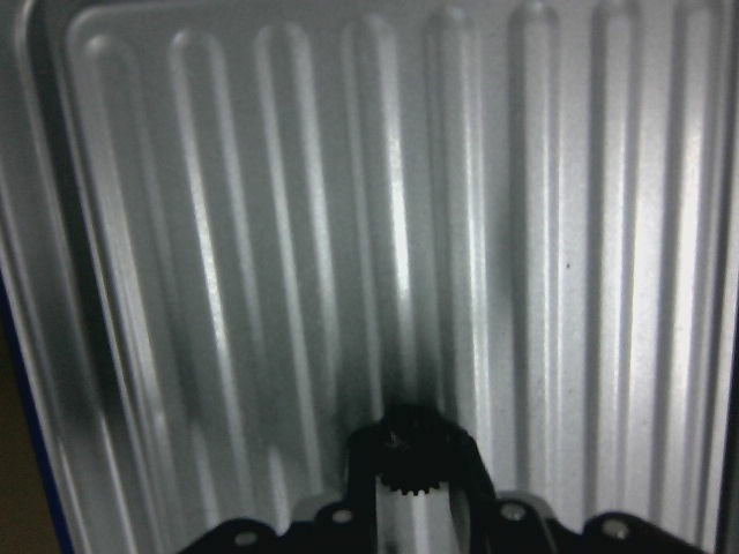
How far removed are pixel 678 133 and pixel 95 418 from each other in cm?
17.1

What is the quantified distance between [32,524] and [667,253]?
196mm

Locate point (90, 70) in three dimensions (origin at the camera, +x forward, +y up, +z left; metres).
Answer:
(0.126, 0.048, 0.066)

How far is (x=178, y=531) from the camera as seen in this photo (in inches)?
6.20

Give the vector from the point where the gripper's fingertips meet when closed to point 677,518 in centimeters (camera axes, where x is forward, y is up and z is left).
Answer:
(0.5, -1.7, -8.3)

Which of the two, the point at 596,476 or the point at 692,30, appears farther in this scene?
the point at 596,476

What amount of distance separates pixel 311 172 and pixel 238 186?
0.061 ft

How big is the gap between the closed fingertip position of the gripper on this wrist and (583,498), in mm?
53

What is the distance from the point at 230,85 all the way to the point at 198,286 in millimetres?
51

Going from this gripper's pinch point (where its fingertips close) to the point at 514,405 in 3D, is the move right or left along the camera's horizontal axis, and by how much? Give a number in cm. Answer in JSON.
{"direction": "right", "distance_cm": 2.9}

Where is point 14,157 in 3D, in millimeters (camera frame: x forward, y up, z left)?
(125, 28, 84)

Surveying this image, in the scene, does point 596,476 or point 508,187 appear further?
point 596,476

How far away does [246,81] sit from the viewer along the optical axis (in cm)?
12.8

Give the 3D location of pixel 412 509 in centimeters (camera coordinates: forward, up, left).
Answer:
(15.9, -6.9, -1.2)

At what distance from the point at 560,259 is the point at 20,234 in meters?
0.136

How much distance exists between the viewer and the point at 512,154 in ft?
0.445

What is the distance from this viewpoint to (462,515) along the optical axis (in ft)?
0.432

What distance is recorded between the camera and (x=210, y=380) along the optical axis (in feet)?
0.481

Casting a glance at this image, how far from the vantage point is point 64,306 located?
138 millimetres

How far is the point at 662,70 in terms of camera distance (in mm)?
132

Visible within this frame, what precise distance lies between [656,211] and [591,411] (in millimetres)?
59

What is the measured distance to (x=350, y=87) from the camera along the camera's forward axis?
13.0cm

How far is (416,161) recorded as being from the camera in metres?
0.135

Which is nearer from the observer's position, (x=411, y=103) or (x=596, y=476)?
(x=411, y=103)
